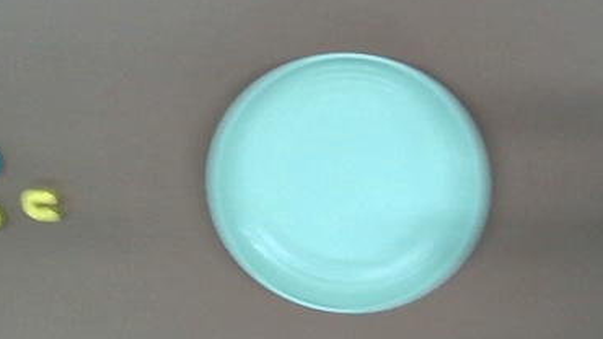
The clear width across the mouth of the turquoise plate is 192 millimeters.
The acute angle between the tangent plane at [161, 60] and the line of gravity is 90 degrees.
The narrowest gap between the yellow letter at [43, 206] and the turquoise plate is 125 millimeters.
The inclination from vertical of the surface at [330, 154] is 88 degrees.
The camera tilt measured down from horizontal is 71 degrees.
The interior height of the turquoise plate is 18 millimeters.
